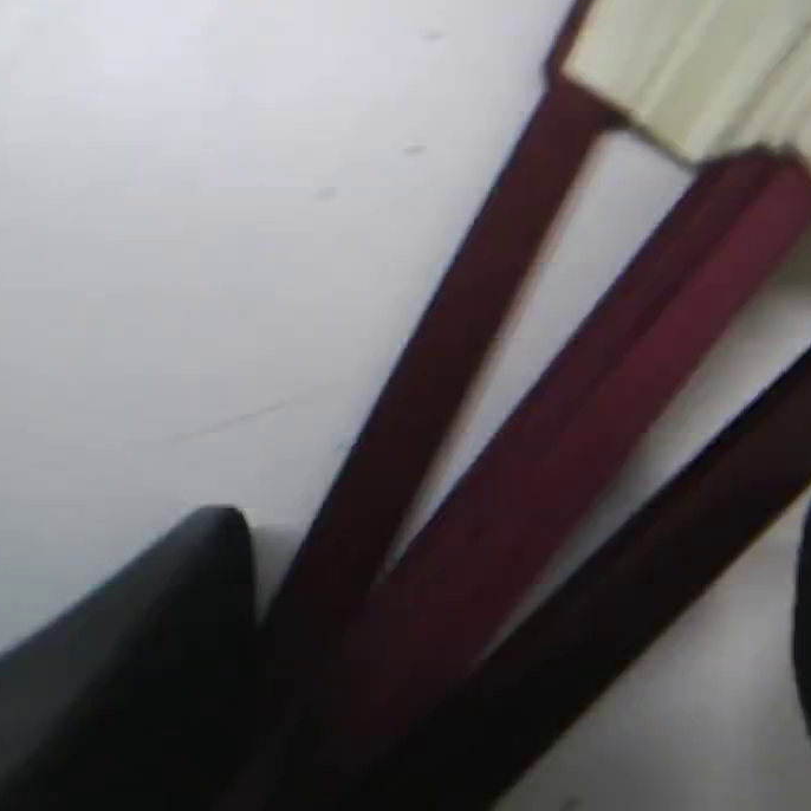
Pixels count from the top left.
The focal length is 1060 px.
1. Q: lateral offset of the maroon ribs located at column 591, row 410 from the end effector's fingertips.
right 0.9 centimeters
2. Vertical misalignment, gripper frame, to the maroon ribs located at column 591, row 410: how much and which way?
up 1.4 centimeters
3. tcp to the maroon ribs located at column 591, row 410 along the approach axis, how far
approx. 1.6 centimeters
